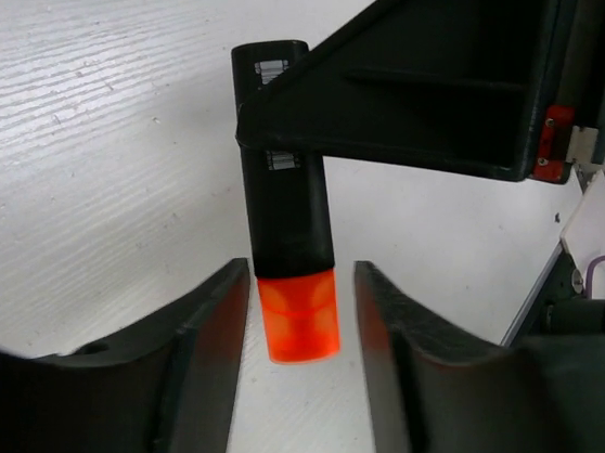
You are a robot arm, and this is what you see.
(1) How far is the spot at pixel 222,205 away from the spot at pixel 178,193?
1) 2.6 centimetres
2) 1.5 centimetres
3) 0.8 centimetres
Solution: 1)
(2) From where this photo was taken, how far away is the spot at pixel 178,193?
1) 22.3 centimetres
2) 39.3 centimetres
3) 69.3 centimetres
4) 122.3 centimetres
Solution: 1)
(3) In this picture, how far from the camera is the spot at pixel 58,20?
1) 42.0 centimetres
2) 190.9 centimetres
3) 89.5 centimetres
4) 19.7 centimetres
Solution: 4)
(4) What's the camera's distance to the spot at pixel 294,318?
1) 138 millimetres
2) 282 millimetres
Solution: 1)
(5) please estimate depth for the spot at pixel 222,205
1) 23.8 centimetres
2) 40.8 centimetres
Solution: 1)
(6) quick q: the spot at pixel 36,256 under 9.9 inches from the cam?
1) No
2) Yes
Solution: 2)
